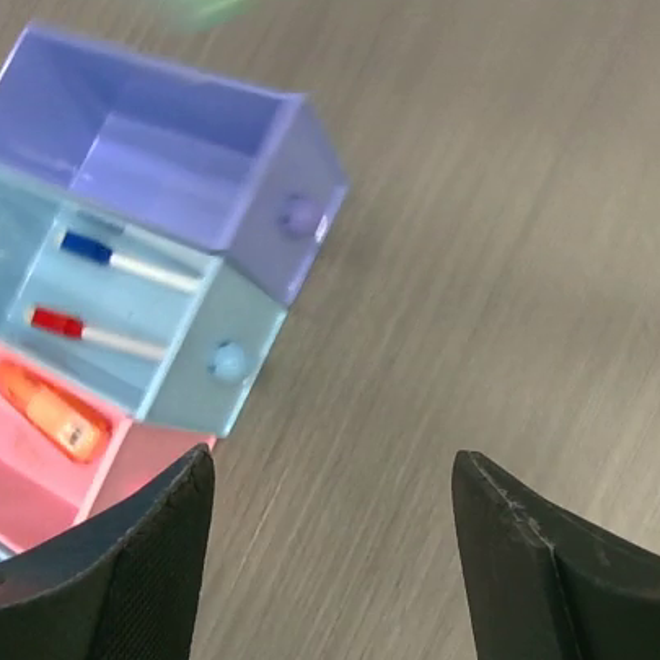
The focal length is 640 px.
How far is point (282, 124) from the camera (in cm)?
26.5
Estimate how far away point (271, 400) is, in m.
0.326
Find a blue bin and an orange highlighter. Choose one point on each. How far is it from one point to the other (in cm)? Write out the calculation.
Blue bin: pixel (225, 167), depth ≈ 35.5 cm
Orange highlighter: pixel (80, 429), depth ≈ 33.3 cm
Gap in the image plane ≈ 16.1 cm
Depth gap = 35.5 − 33.3 = 2.2 cm
Total distance = √(gap in the image plane² + depth gap²) = √(16.1² + 2.2²) = 16.2 cm
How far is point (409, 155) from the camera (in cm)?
32.8
